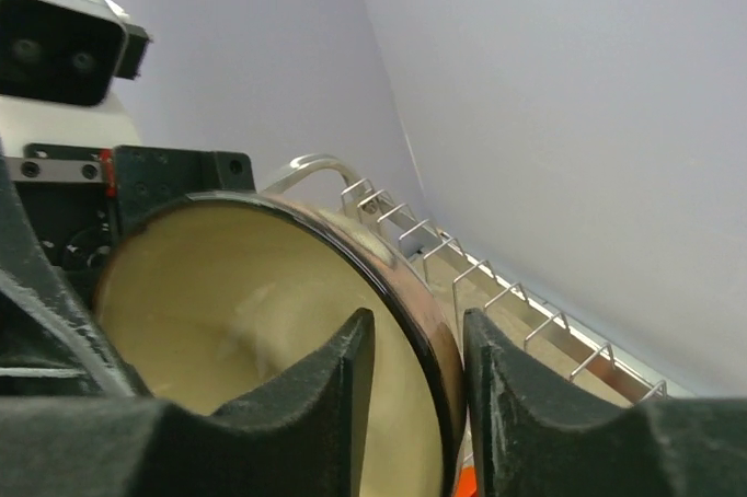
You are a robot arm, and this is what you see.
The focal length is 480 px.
Question: How much do the fingers need to go left or right to get in line with the dish rack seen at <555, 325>, in inches? Tell me briefly.
Answer: Just about 3.0 inches right.

Question: How far is it, along the gripper's heading, from the fingertips to the dish rack, in inches? Tell me briefly.
Answer: Around 2.3 inches to go.

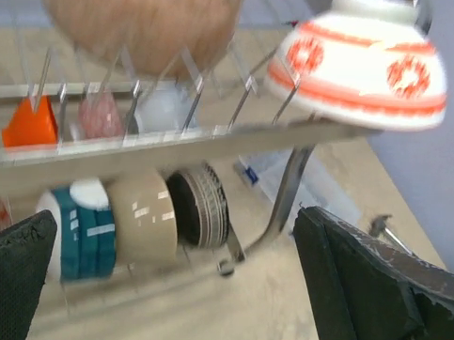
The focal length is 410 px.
Question: How much do the fingers need to go left or right to get in line with the bowl seen at <367, 73>, in inches? Tell me briefly.
Answer: Just about 3.7 inches right.

Question: How far is it, along the gripper's heading, from the fingertips to the bowl seen at <367, 73>, in inches? Tell me briefly.
Answer: Around 3.5 inches to go.

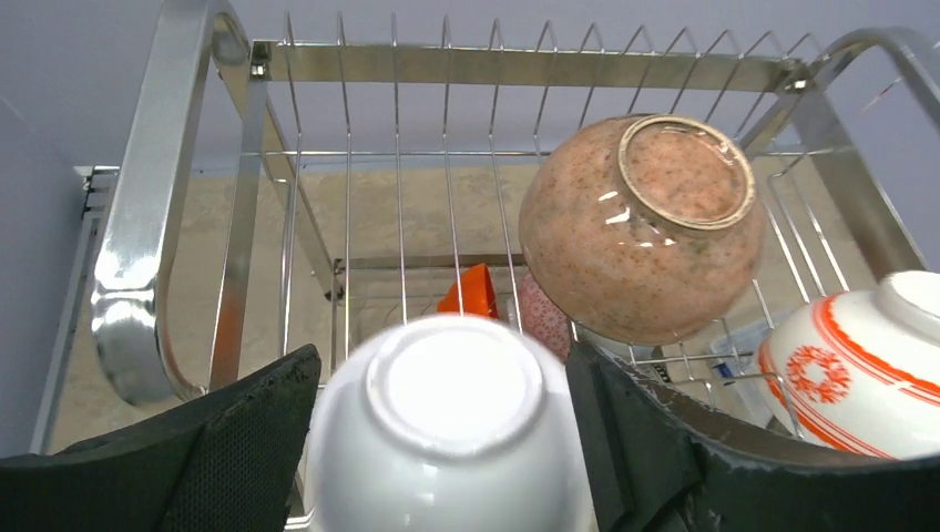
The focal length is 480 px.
Question: How much do the fingers need to go left or right to get in line with the dish rack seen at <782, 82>, in inches? Tell me briefly.
Answer: Just about 8.9 inches right.

Question: How far is it, along the gripper's heading, from the fingertips to the dish rack, in inches? Tell me briefly.
Answer: Around 9.6 inches to go.

